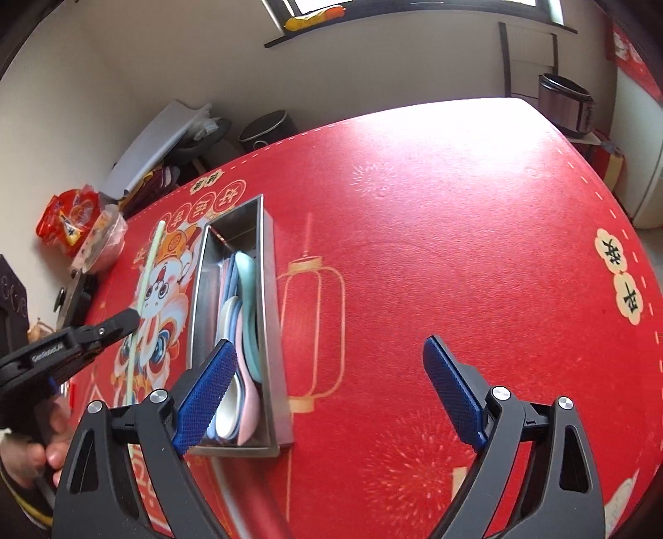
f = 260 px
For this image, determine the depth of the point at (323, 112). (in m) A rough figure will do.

The camera sees the point at (323, 112) at a depth of 1.02 metres.

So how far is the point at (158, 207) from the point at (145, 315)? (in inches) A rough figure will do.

The direct distance between the point at (158, 207) and the point at (145, 315) works out to 14 inches.

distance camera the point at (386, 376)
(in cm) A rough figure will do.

Looking through the camera, the point at (386, 376) is about 18 centimetres away.

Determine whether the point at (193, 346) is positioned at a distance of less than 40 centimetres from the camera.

Yes.

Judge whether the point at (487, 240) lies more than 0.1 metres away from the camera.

Yes.

